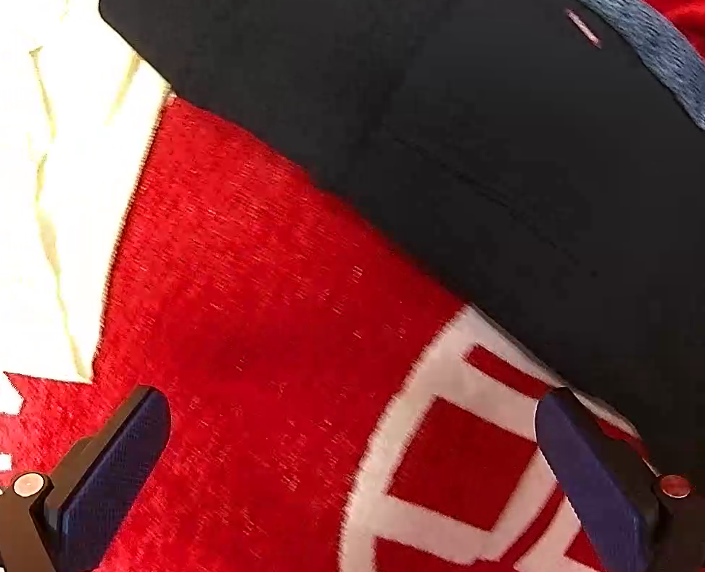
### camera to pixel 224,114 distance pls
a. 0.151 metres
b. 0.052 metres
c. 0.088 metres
a

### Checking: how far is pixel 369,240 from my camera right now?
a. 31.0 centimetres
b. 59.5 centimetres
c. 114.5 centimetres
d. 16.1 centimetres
d

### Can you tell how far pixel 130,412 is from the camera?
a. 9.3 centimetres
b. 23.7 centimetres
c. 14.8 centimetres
a

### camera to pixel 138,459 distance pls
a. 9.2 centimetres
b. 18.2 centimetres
a

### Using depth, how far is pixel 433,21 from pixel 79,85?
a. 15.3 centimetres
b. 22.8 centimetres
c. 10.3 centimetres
a

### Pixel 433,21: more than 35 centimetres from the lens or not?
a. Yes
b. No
b

